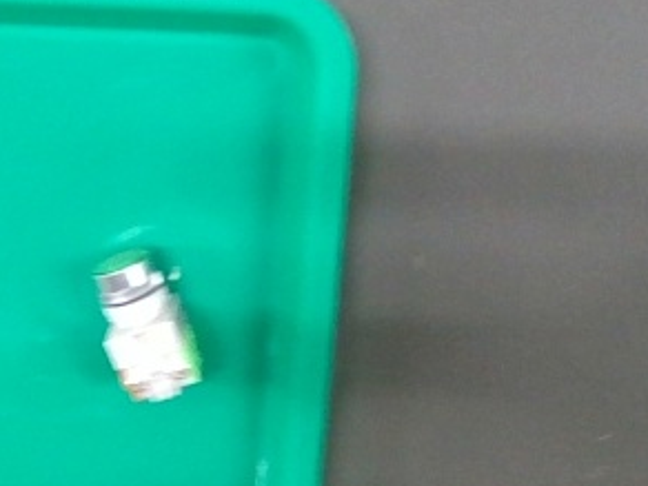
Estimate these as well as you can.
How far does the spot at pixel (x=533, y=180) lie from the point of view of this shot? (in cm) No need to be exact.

Its depth is about 40 centimeters.

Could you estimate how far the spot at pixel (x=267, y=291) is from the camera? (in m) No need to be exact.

The spot at pixel (x=267, y=291) sits about 0.40 meters away.

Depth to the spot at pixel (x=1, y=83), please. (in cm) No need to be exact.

Somewhere near 35 centimeters.

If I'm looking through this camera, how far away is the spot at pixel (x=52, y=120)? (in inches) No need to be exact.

Somewhere near 14 inches.

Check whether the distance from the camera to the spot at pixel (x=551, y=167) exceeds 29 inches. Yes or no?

no

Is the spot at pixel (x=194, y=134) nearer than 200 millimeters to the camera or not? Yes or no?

no

